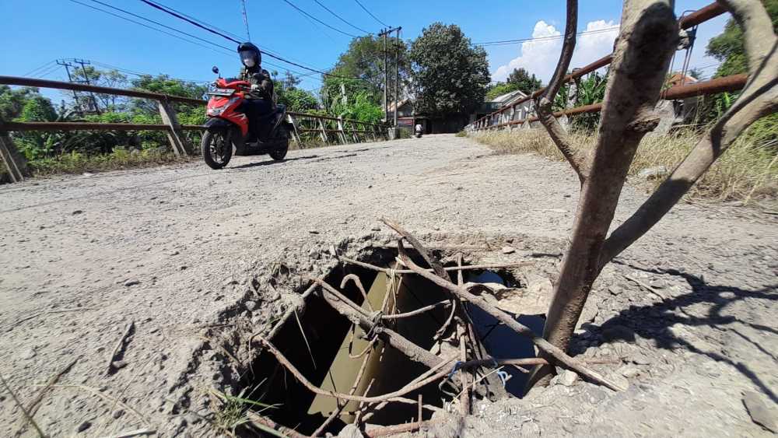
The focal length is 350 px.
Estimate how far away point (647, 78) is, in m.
1.276
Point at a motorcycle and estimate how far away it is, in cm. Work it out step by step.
Position in the image: (240, 126)
Edges: (208, 106), (285, 153)
Size in the image = √((285 − 208)² + (153 − 106)²) = 90 px
Physical size ≈ 121.9 cm
Distance = focal length × physical size / size in the image = 350 × 121.9 / 90 = 474.1 cm
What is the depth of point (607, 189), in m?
1.414
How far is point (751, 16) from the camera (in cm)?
147.5
